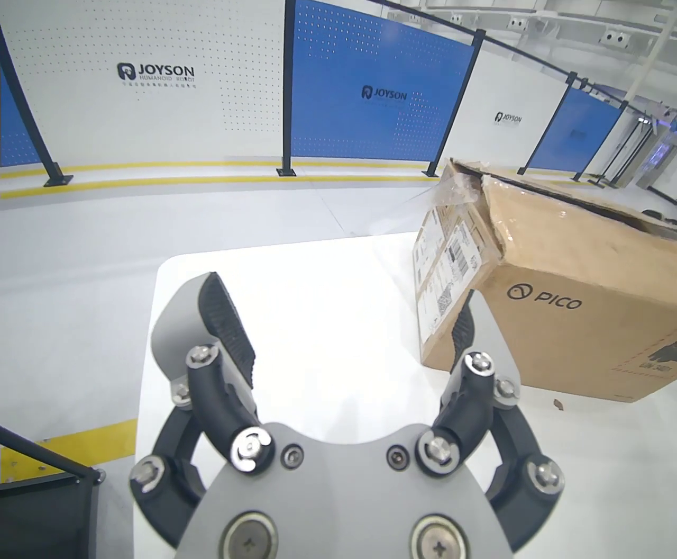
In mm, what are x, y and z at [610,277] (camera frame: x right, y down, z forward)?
(216, -1, 191)

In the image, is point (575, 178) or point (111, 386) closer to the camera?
point (111, 386)

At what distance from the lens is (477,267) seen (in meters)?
0.213

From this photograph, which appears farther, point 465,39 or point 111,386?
point 465,39

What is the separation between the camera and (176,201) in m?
1.493

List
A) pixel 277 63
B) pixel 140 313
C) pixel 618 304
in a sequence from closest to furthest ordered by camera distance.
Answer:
pixel 618 304 < pixel 140 313 < pixel 277 63

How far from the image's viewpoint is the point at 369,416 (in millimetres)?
250

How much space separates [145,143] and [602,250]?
2226 millimetres

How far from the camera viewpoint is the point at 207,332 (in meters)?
0.089

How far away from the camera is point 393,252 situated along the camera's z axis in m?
0.450

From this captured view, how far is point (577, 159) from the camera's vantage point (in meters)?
3.246

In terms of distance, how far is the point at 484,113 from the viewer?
2.296m

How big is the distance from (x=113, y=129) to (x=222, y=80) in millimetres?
740

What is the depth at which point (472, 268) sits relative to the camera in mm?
221

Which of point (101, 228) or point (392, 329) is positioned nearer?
point (392, 329)

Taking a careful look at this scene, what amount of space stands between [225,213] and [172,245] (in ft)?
1.254

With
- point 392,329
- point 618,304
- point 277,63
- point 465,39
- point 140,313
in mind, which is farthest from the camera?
point 465,39

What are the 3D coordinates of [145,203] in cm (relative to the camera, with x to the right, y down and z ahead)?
(-117.4, -44.9, 142.7)

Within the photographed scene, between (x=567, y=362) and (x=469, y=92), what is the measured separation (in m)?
2.662

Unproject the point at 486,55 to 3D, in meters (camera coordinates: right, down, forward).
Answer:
(1.149, -1.826, 1.920)

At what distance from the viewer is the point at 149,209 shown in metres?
1.393

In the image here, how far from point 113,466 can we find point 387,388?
791 mm

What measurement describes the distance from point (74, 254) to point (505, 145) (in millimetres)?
3639
